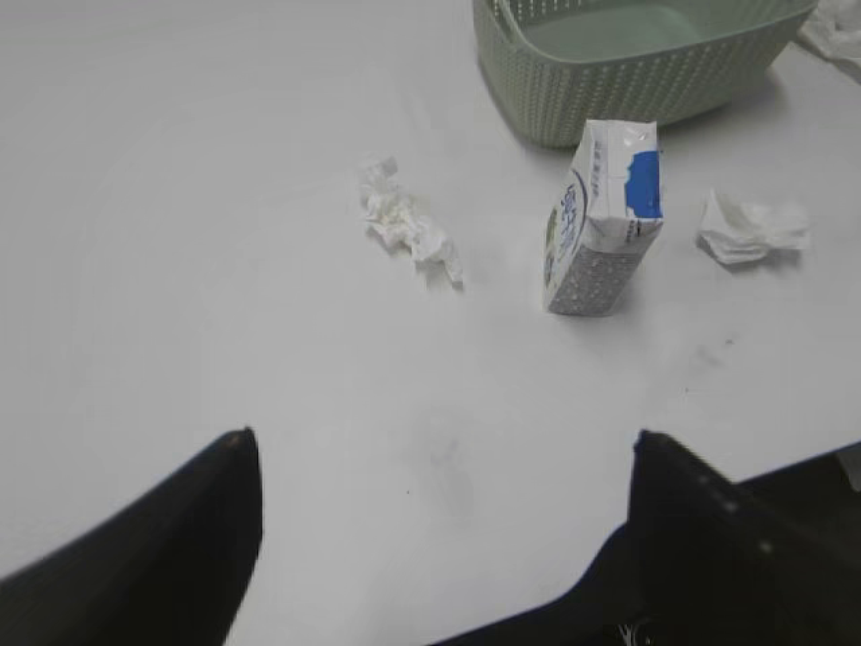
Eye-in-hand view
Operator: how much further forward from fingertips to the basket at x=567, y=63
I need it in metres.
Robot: 0.310
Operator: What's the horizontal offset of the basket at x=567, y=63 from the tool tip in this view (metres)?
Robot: right 0.073
